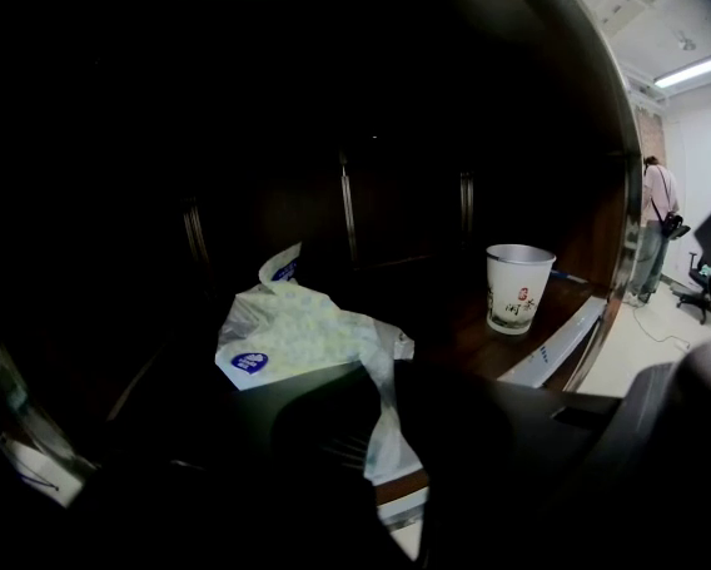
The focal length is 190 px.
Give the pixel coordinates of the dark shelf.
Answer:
(455,326)

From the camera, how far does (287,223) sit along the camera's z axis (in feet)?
1.255

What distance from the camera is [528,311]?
151mm

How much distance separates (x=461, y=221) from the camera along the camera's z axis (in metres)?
0.455

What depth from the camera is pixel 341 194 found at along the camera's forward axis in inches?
15.05

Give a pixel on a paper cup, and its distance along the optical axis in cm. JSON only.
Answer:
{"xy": [520, 285], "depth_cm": 14.6}

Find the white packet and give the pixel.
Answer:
[298, 333]

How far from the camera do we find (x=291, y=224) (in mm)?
385

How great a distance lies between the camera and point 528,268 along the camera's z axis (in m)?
0.135
